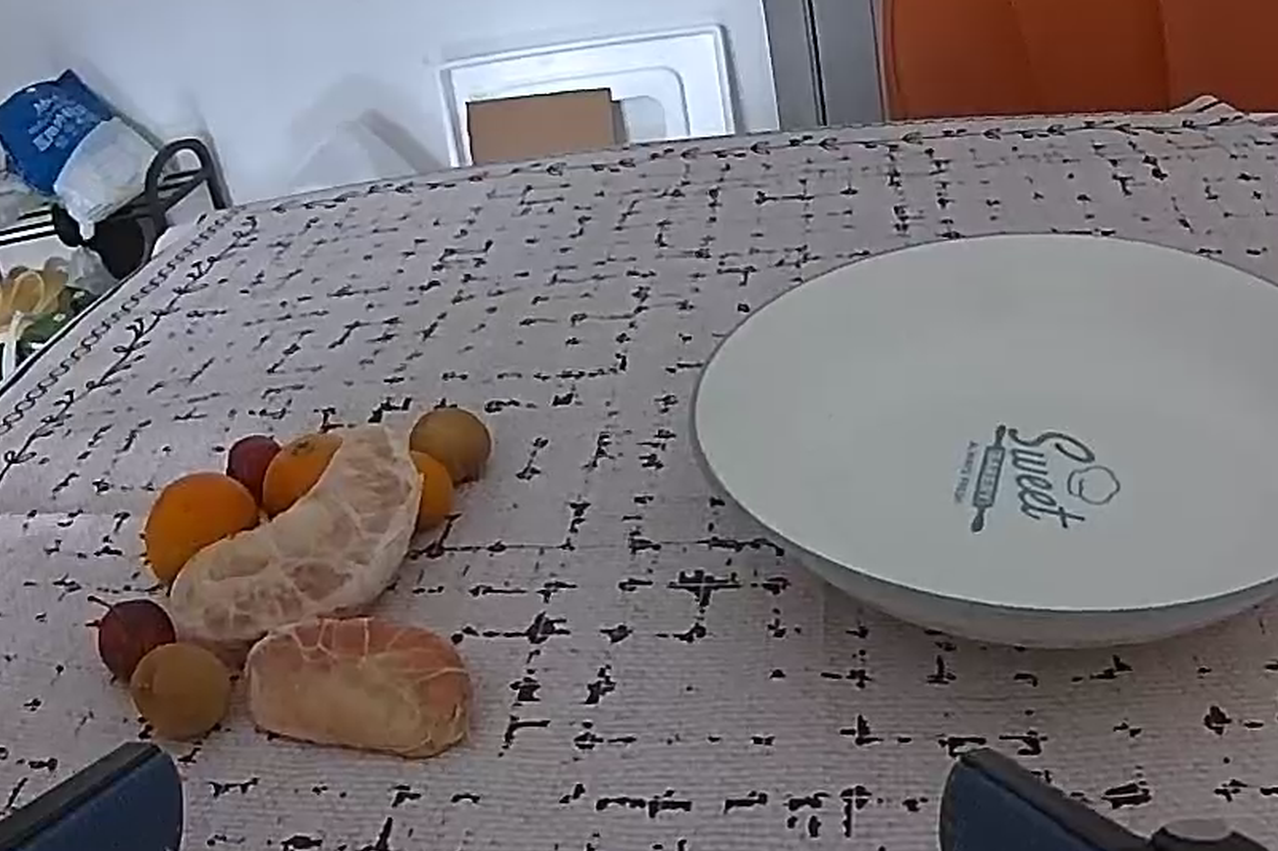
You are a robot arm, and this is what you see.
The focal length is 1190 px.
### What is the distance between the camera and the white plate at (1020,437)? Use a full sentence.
The distance between the lens and the white plate at (1020,437) is 35.1 centimeters.

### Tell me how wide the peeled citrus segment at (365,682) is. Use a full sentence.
The peeled citrus segment at (365,682) is approximately 3.4 centimeters in width.

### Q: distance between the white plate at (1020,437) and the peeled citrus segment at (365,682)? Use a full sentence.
Measured point to point, the white plate at (1020,437) and the peeled citrus segment at (365,682) are 21.0 centimeters apart.

